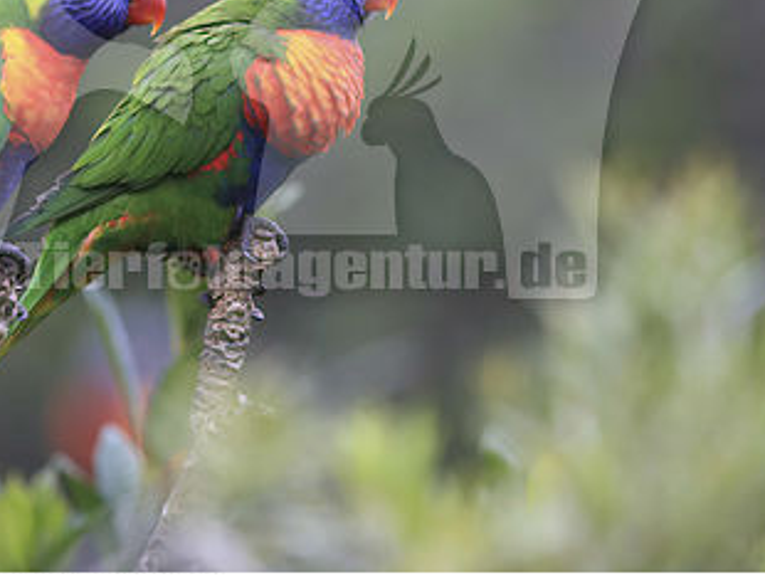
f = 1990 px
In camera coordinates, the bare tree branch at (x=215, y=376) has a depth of 751 millimeters.
